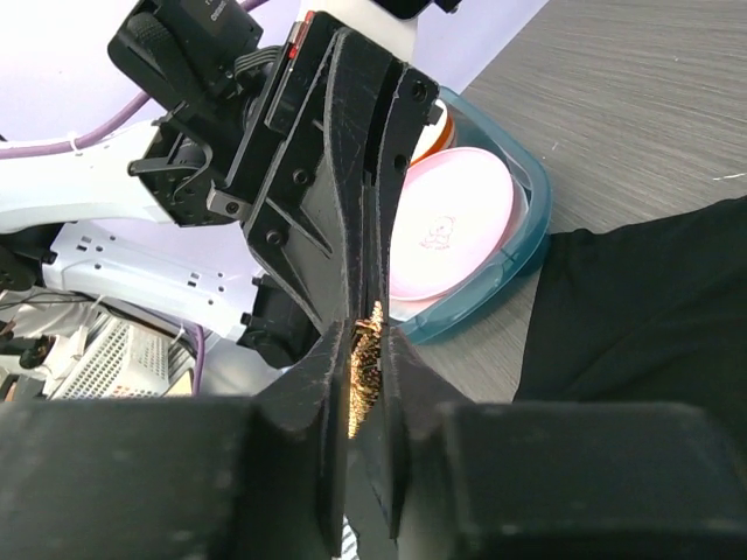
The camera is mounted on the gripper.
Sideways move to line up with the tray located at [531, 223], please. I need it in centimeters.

right 13.8

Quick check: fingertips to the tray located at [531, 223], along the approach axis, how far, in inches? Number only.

8.3

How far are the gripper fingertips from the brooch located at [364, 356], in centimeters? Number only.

0.7

